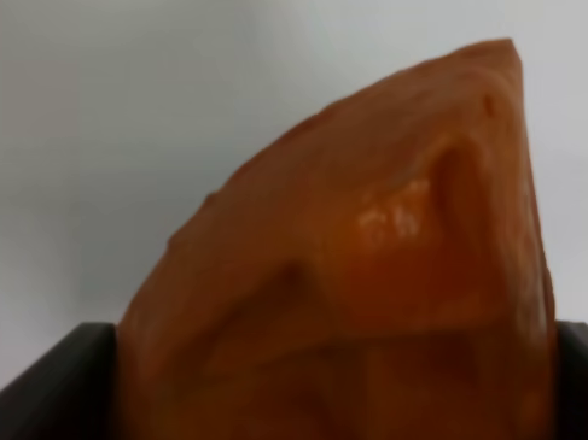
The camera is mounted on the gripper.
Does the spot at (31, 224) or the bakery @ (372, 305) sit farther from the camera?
The spot at (31, 224)

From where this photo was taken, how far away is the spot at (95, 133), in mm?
199 mm

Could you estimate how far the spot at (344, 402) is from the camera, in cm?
9.5 cm

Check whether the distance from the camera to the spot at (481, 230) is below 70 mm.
No

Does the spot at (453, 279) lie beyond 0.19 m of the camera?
No

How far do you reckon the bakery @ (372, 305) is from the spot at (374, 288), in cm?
0.2 cm

